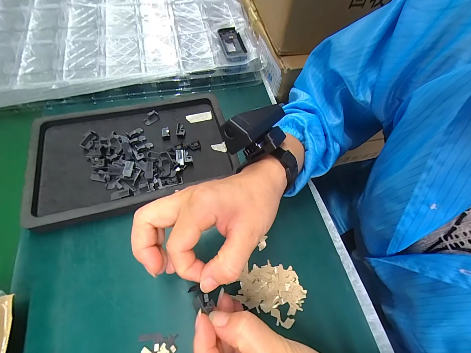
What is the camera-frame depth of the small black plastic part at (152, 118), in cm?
31.5
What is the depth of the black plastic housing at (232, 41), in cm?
37.8
